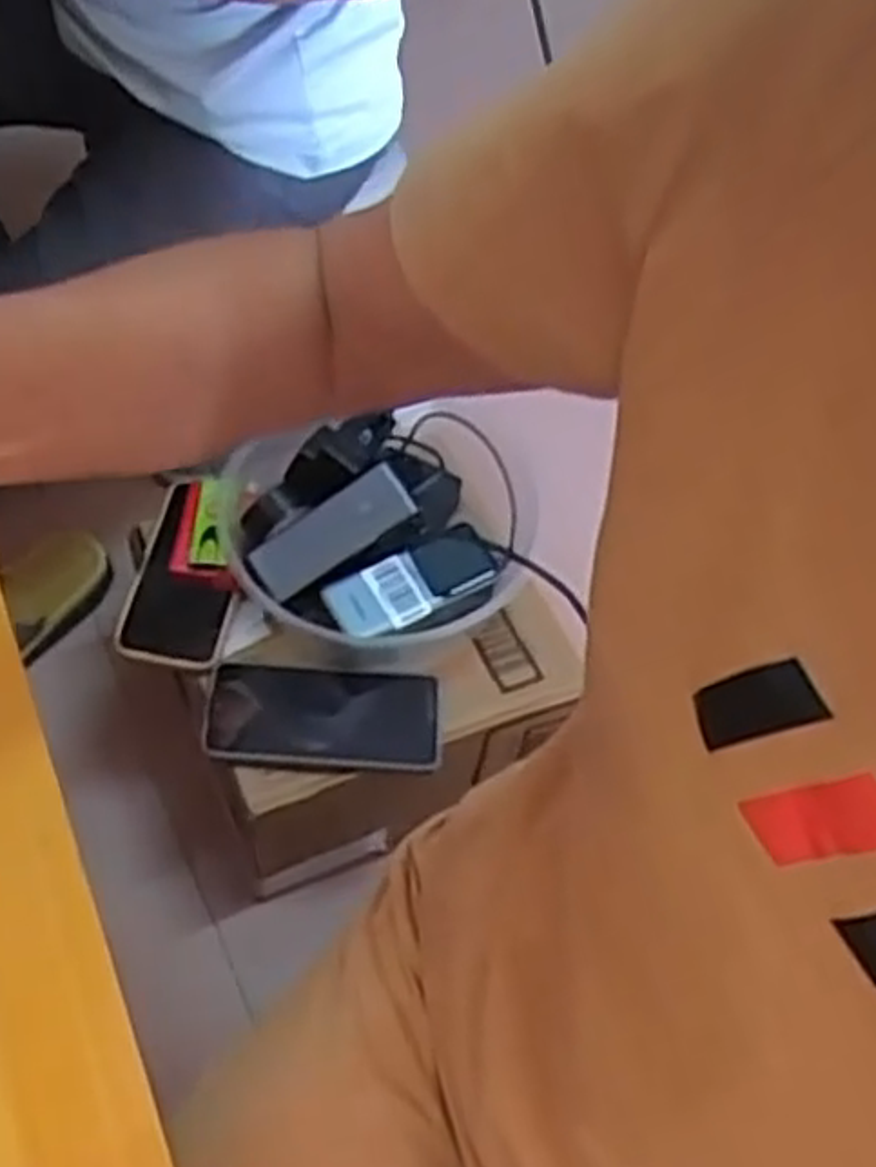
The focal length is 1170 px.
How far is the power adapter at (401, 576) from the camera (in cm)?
85.5
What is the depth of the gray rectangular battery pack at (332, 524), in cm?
83.9
